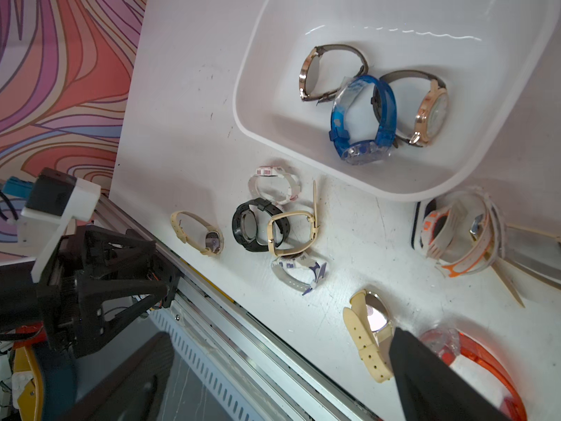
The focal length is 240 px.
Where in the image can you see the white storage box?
[250, 120]

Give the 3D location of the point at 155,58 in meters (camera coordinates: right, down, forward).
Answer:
(-0.270, -0.306, 0.517)

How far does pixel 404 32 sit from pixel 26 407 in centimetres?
100.2

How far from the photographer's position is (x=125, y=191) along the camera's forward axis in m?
0.553

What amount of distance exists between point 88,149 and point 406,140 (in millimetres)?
695

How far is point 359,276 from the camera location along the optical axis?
0.817ft

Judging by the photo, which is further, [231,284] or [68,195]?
[231,284]

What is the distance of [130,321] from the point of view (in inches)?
10.02

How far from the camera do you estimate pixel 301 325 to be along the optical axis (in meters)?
0.284

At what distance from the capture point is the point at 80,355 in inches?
8.86

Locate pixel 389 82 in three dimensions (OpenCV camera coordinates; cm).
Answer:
(11.3, -12.2, 23.9)

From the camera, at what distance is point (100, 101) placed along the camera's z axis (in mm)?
572

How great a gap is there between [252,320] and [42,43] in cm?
64.4

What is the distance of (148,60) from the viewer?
537mm

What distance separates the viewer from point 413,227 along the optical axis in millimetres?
221

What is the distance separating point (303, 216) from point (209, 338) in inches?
9.15

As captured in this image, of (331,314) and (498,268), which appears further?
(331,314)
